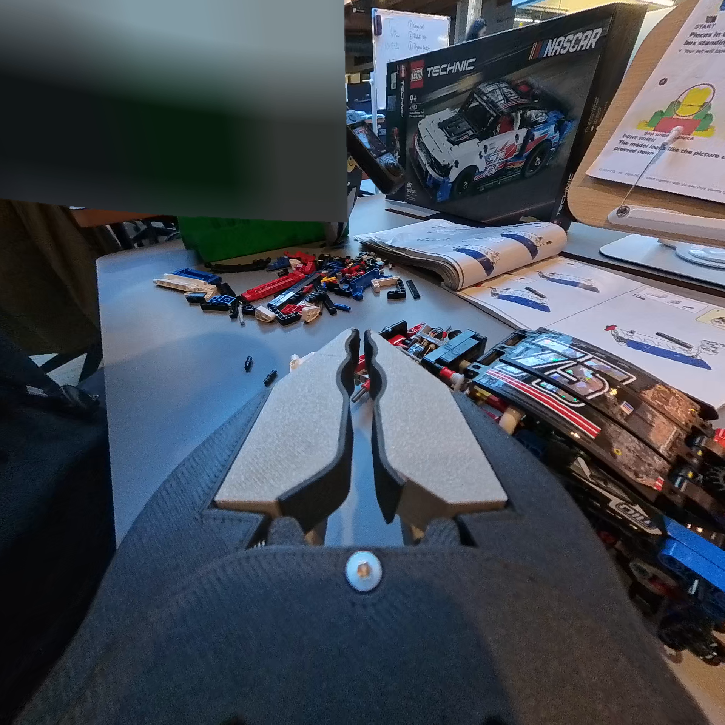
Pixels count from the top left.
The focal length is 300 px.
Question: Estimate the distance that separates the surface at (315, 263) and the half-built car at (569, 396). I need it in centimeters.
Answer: Close to 40.8 centimeters.

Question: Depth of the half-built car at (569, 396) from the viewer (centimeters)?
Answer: It's roughly 14.8 centimeters from the lens.

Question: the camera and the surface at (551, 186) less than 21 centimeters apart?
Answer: No.

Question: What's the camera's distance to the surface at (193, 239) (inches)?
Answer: Estimated at 19.0 inches.

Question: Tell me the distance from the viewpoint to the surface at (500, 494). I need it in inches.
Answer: The camera is 2.6 inches from the surface at (500, 494).

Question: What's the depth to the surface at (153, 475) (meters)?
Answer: Depth: 0.208 meters.

